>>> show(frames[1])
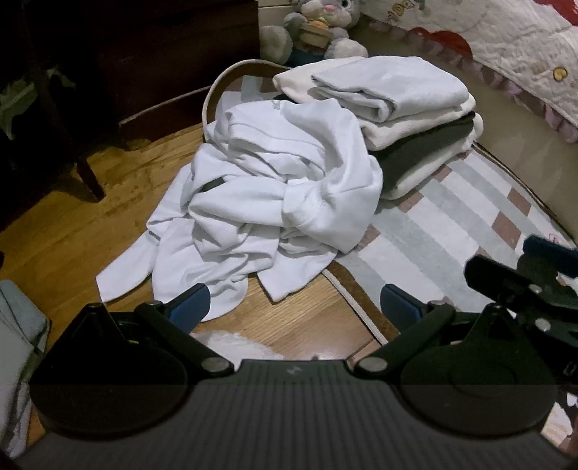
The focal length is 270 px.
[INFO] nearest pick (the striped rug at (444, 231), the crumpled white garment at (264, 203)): crumpled white garment
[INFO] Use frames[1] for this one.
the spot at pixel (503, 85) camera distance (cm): 43.0
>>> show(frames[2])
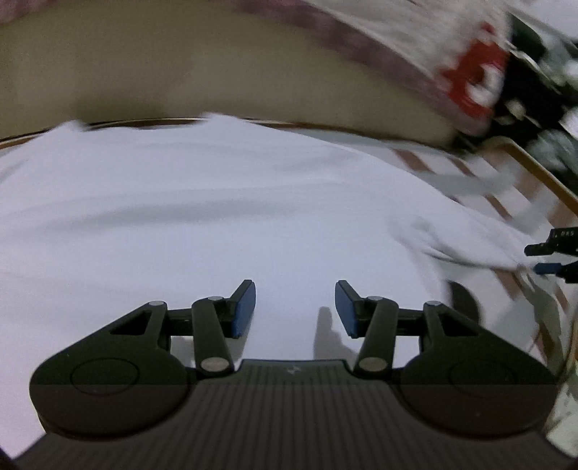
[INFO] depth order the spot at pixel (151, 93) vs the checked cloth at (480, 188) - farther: checked cloth at (480, 188)
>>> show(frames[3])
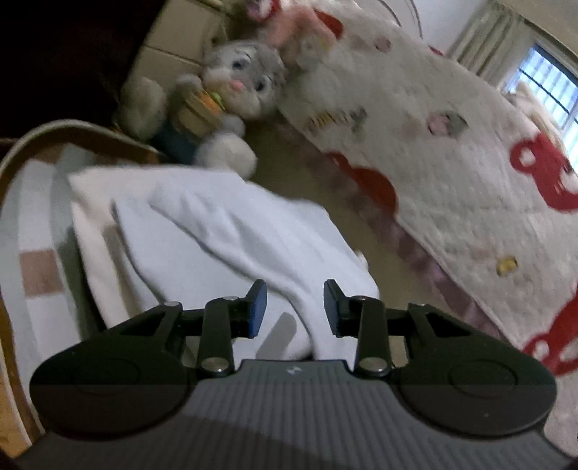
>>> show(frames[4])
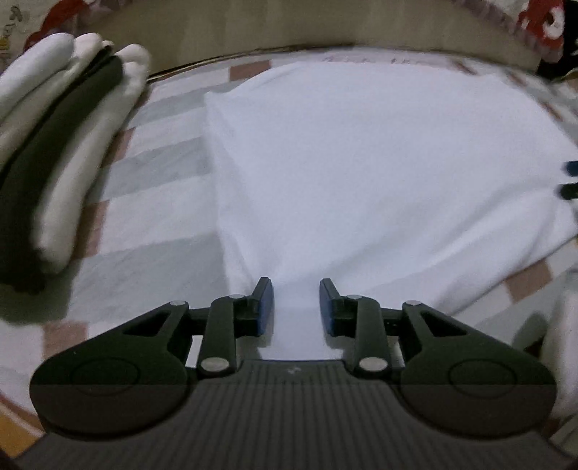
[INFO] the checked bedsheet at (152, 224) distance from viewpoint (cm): 21.1
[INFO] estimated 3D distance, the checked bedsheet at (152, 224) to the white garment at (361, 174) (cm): 18.2
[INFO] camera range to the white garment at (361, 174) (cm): 21.3
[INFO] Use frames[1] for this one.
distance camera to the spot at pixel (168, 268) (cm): 32.6
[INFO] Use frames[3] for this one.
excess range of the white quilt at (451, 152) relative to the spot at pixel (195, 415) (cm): 38.1
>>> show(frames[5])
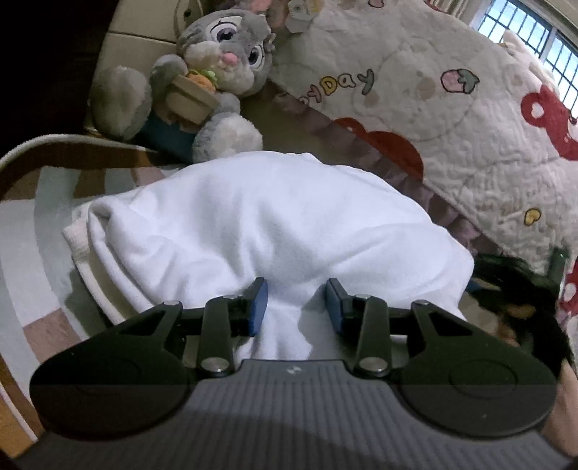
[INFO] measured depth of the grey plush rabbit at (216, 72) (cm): 39.2
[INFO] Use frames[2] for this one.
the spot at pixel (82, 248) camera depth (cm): 17.4
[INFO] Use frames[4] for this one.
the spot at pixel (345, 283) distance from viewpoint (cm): 16.4
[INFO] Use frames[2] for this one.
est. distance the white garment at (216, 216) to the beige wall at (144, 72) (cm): 23.9
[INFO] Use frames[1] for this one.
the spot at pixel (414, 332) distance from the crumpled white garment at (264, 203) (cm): 26.3
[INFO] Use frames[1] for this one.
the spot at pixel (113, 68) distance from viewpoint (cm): 35.5
